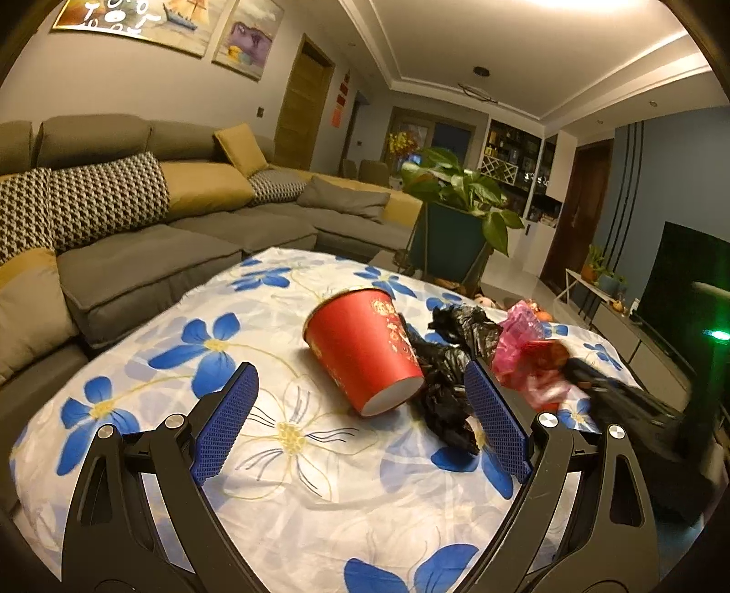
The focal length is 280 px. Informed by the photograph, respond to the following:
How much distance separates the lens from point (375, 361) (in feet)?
0.58

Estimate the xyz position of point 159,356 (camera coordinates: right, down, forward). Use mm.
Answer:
(-169, 55, 181)

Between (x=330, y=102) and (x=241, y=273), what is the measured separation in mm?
3695

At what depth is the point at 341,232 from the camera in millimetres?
1544

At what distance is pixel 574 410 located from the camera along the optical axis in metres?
0.23

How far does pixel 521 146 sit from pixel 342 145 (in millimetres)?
3164

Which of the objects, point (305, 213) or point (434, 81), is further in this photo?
point (434, 81)

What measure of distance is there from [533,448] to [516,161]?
17.426 feet

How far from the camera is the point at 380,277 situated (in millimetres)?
460

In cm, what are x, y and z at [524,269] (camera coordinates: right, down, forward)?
(263.8, -35.8, 399.7)

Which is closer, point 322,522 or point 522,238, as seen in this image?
point 322,522

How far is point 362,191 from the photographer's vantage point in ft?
6.71

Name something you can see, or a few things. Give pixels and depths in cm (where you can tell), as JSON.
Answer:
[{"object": "flowered cloth", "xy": [292, 493], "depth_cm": 12.4}, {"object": "low cabinet", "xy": [652, 366]}, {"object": "red paper cup", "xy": [365, 351], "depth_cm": 18.4}, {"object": "grey sofa", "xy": [151, 256], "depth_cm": 61.9}, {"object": "blurred pink bag", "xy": [520, 329], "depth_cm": 27.2}, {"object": "potted plant", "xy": [456, 215], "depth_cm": 51.9}]

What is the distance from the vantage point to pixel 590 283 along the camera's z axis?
2058 millimetres

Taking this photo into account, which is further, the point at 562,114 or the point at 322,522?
the point at 562,114

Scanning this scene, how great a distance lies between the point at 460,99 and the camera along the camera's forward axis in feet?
12.48

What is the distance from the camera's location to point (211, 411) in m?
0.07

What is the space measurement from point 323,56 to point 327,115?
0.88 m
